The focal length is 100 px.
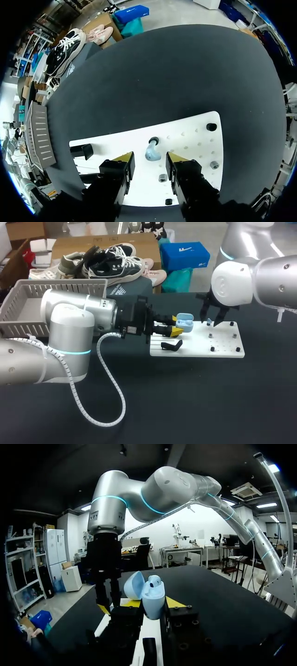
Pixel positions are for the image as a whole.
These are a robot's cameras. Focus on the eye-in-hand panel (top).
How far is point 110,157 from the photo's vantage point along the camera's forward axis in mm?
142

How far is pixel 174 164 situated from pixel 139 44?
196mm

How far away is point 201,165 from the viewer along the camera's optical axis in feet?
0.385

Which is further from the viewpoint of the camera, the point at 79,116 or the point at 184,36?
the point at 79,116

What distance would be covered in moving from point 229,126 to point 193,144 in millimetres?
72

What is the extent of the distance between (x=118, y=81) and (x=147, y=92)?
0.054m

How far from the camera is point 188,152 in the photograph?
12.2 centimetres

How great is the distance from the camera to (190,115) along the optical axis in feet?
0.427

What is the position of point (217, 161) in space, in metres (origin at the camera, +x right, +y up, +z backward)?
(0.102, -0.070, -0.113)

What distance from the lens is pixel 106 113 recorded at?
0.502ft

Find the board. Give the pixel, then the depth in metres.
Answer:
(195, 139), 0.121 metres

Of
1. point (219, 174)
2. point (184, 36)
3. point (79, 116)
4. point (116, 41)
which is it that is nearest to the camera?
point (219, 174)

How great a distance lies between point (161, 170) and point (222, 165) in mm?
101

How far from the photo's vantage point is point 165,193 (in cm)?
12.5

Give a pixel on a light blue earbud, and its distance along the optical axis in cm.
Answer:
(152,151), 9.9 cm

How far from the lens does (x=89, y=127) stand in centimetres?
16.0

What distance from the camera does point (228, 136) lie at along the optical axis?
0.118m

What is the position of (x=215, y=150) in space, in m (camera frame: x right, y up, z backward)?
(0.096, -0.051, -0.115)

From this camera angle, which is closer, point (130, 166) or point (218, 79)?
point (130, 166)
